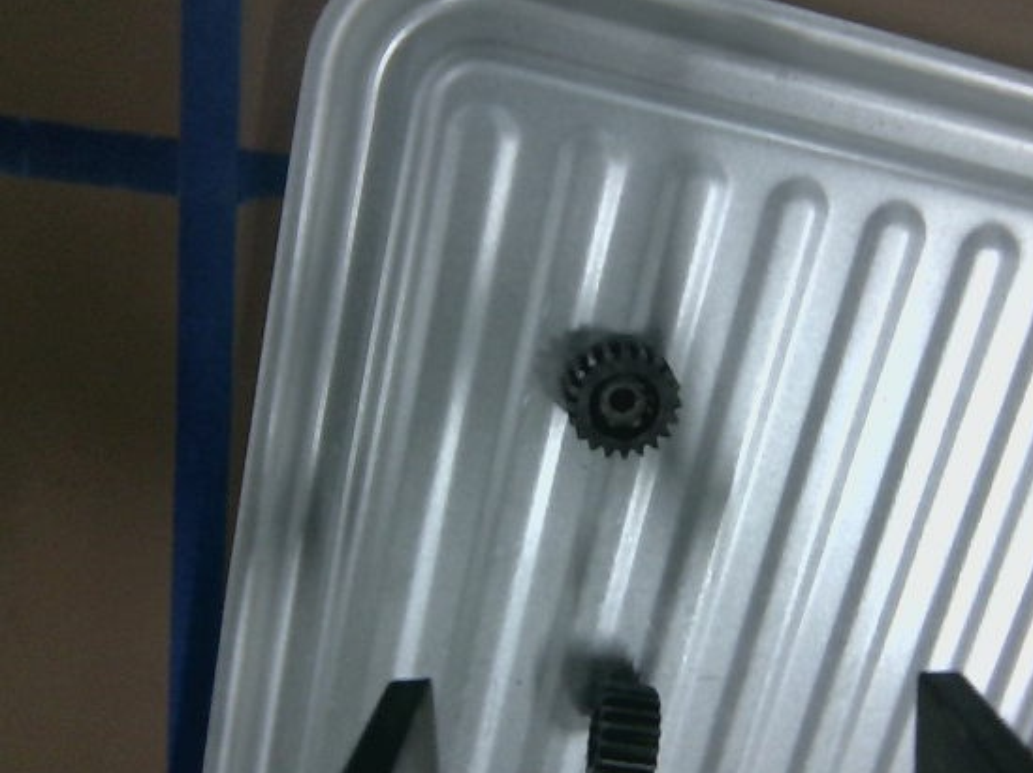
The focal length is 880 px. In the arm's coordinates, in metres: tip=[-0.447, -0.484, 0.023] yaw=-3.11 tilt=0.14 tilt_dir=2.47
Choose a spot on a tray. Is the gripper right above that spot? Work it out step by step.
Tray: pixel (433, 164)
Going straight down, the gripper lands at: (648, 634)
Gap right in the picture ≈ -0.039 m
Gap up in the picture ≈ 0.096 m
Picture right, in the arm's axes = (cos(yaw), sin(yaw)) = (cos(-3.11), sin(-3.11)) = (-1.000, -0.032)
Picture up, in the arm's axes = (-sin(yaw), cos(yaw)) = (0.032, -1.000)
Move = gap right × picture right + gap up × picture up = -0.039 × (-1.000, -0.032) + 0.096 × (0.032, -1.000) = (0.042, -0.095) m
Goal = tip + move = (-0.447, -0.484) + (0.042, -0.095) = (-0.405, -0.579) m
Distance to move = √(0.042² + (-0.095)²) = 0.104 m
Lined up (within 0.02 m)? 0.104 ≥ 0.02, so no
